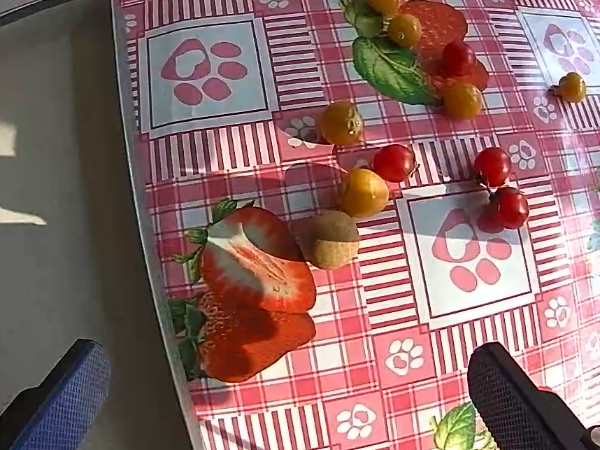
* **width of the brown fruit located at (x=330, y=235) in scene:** 2.9 centimeters.
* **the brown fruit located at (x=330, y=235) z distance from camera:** 20.0 centimeters.
